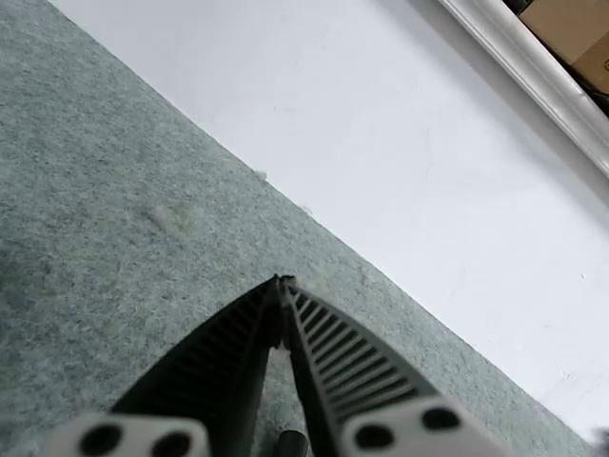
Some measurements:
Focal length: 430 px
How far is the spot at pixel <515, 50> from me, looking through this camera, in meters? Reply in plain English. The range from the camera to the spot at pixel <515, 50> is 0.389 metres.
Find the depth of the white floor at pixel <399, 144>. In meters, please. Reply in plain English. The camera is separated from the white floor at pixel <399, 144> by 0.438 metres.
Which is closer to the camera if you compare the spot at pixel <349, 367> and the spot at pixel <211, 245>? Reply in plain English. Comparing the spot at pixel <349, 367> with the spot at pixel <211, 245>, the nearer to the camera is the spot at pixel <349, 367>.
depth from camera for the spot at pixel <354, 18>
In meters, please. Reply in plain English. In this image, the depth of the spot at pixel <354, 18> is roughly 0.394 metres.
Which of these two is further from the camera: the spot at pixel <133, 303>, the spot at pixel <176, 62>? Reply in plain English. Given the spot at pixel <133, 303> and the spot at pixel <176, 62>, the farther one from the lens is the spot at pixel <176, 62>.
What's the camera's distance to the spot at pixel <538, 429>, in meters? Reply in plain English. The distance between the lens and the spot at pixel <538, 429> is 0.505 metres.
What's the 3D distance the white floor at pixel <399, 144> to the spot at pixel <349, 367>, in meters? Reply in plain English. The distance from the white floor at pixel <399, 144> to the spot at pixel <349, 367> is 0.374 metres.
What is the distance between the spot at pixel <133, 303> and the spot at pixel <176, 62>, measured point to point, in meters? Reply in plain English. In the real scene, the spot at pixel <133, 303> and the spot at pixel <176, 62> are separated by 0.276 metres, point to point.
